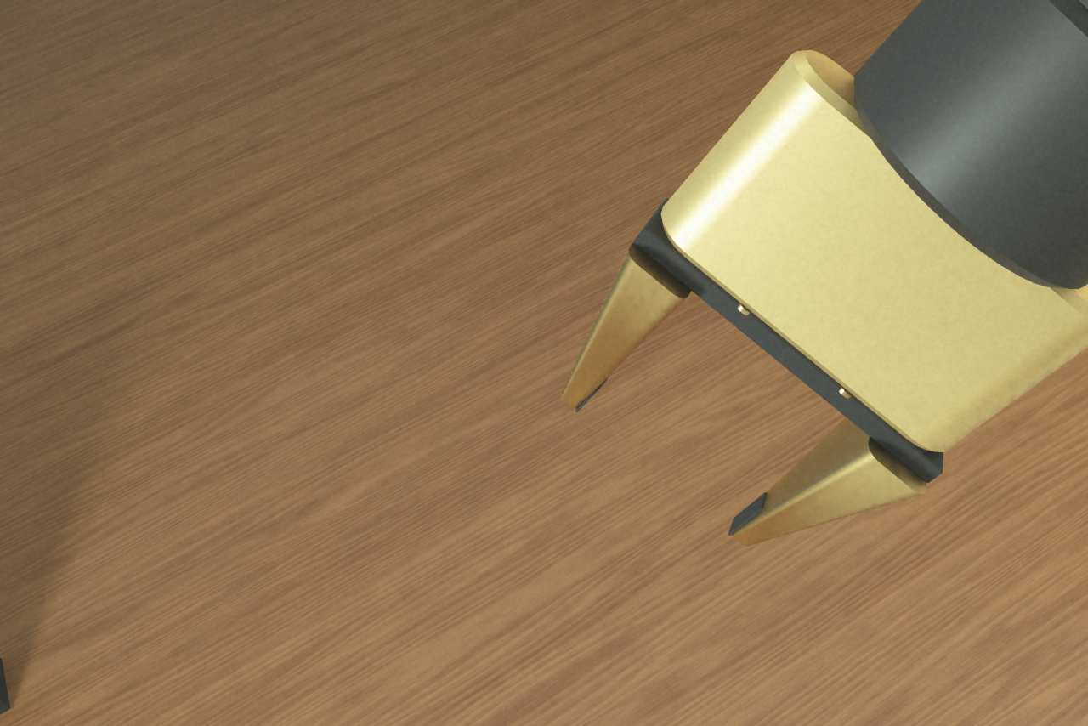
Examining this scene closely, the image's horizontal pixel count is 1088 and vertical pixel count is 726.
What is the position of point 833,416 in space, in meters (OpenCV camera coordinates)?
(0.418, 0.078, 1.442)

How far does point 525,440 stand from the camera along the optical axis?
1.523 meters

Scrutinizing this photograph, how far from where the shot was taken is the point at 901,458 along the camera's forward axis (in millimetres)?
260

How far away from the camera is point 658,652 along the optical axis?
4.060 feet

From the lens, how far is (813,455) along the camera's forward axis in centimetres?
28.8

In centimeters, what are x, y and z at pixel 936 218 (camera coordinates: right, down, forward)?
(8.9, -3.3, 22.6)

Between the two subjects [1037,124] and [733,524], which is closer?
[1037,124]

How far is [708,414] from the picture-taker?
1490 millimetres

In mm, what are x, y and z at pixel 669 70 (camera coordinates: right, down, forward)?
(277, -644, 2201)

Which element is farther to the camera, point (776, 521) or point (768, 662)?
point (768, 662)

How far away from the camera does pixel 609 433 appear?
1.502m

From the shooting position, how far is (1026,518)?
1.269 metres

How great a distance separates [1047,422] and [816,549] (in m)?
0.378

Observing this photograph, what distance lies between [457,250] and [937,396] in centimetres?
167.9

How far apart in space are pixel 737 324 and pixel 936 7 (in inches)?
3.46

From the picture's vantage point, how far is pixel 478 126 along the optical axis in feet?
7.188

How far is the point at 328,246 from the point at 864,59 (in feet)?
3.850

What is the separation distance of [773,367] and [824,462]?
128.4 cm

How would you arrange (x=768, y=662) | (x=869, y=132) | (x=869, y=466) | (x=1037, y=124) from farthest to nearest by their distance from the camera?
(x=768, y=662)
(x=869, y=466)
(x=869, y=132)
(x=1037, y=124)

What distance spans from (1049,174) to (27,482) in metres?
1.778

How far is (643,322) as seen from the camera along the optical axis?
0.865 feet

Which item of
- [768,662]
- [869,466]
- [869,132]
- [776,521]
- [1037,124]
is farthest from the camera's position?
[768,662]
